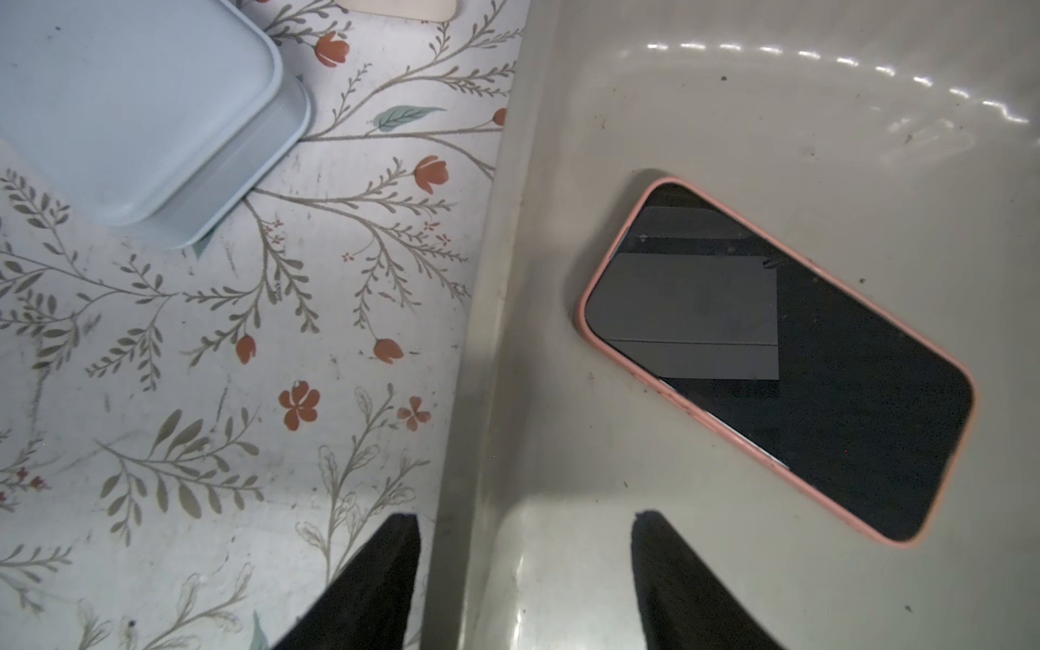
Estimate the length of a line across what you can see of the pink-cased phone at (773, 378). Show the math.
Real span ~ 7.0 cm
Endpoints: (731, 441), (840, 281)
Apparent span = sqrt((840 - 731)**2 + (441 - 281)**2) = 194 px
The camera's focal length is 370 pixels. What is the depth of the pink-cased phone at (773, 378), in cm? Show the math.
Distance = focal length * real span / apparent span = 370 * 7.0 / 194 = 13.4 cm
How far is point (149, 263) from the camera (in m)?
0.152
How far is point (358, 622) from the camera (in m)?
0.064
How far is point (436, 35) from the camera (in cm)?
17.0
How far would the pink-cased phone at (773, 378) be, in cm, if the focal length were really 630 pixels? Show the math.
Distance = focal length * real span / apparent span = 630 * 7.0 / 194 = 22.7 cm
